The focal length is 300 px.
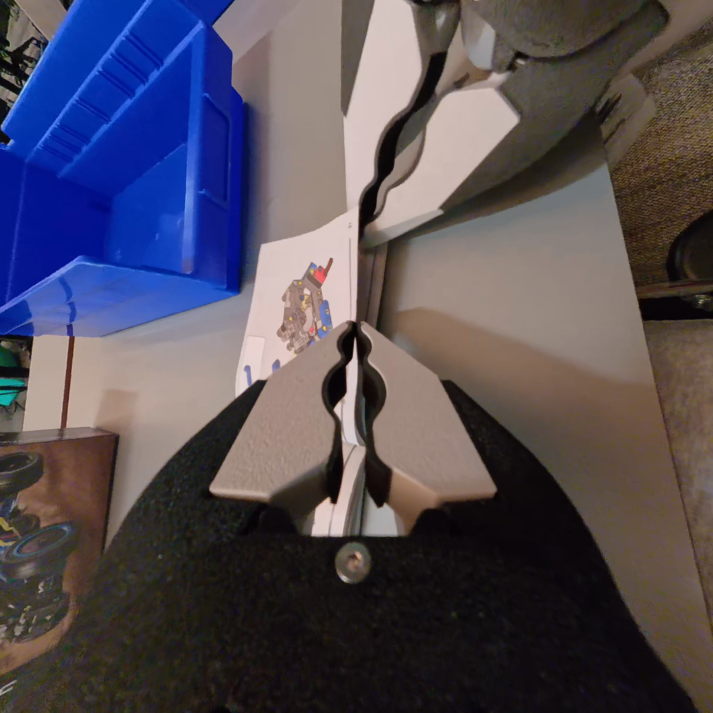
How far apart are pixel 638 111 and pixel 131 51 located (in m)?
0.599

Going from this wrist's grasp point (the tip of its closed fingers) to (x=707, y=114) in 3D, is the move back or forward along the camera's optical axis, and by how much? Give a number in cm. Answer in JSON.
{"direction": "forward", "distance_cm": 50.6}

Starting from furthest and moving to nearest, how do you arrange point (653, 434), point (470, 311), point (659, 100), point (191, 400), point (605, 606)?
point (659, 100), point (191, 400), point (470, 311), point (653, 434), point (605, 606)

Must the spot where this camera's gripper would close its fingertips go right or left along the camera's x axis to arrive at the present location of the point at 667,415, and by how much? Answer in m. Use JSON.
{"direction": "right", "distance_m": 0.181}

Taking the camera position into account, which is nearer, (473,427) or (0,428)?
(473,427)

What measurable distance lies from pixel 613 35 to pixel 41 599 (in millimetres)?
498

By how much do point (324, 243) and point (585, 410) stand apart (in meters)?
0.152

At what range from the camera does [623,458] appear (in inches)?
4.64

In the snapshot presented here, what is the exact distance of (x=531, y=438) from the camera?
5.28 inches

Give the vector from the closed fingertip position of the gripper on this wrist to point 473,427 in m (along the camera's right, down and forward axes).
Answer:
(0.031, 0.033, -0.072)

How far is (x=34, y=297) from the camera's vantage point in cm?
20.3

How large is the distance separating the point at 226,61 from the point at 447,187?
9.57 inches

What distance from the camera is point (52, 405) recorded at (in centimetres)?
43.1

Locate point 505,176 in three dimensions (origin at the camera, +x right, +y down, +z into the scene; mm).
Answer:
(55, -66, 110)

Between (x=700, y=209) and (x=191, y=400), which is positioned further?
(x=700, y=209)

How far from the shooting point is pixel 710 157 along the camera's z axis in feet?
2.134

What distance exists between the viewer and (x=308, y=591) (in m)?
0.047

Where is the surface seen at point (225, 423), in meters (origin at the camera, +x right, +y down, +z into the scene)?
(-0.035, 0.018, 0.081)

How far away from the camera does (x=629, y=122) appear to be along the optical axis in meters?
0.421

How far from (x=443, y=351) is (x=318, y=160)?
0.169 meters

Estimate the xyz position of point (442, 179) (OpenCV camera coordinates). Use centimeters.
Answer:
(3.5, -7.3, 12.3)

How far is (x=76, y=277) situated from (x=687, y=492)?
1.181 feet

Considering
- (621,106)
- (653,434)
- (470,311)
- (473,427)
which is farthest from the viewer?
(621,106)

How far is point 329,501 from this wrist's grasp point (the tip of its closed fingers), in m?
0.100

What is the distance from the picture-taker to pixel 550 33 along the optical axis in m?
0.079

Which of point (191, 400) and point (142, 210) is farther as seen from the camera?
point (142, 210)

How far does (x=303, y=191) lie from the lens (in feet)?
0.730
